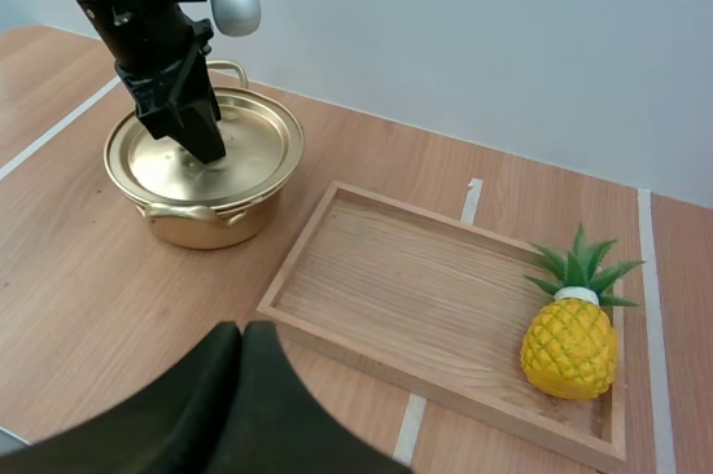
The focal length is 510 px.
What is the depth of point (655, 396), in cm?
36.9
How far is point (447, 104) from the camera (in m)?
0.552
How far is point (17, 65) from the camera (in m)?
0.654
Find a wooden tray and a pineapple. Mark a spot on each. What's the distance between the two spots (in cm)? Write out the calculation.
Wooden tray: pixel (415, 295), depth ≈ 41.6 cm
Pineapple: pixel (571, 341), depth ≈ 32.7 cm
Offset across the image ≈ 8.3 cm
Depth offset = 41.6 - 32.7 = 8.9 cm
Total distance = sqrt(offset across the image^2 + depth offset^2) = sqrt(8.3^2 + 8.9^2) = 12.2 cm
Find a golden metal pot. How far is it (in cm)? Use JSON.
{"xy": [215, 205], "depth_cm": 38.4}
